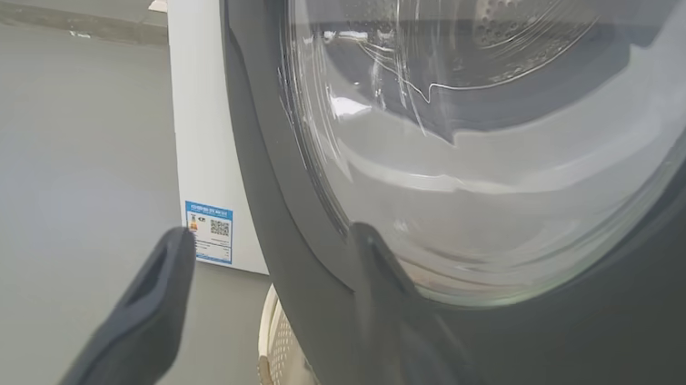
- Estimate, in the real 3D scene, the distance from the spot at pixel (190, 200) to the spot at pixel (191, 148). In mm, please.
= 82
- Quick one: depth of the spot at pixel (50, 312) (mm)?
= 537
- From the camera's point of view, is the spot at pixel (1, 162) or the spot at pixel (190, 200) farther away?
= spot at pixel (1, 162)
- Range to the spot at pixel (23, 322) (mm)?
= 518
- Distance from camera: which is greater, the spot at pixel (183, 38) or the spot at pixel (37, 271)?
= spot at pixel (37, 271)
